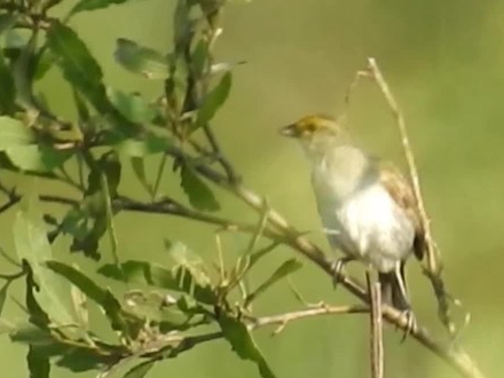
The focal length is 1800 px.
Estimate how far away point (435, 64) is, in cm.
104.0
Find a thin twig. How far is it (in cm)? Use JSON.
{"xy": [418, 197], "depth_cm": 76.0}
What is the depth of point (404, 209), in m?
0.894
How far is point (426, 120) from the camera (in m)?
1.042
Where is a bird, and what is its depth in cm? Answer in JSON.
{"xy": [362, 205], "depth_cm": 90.7}
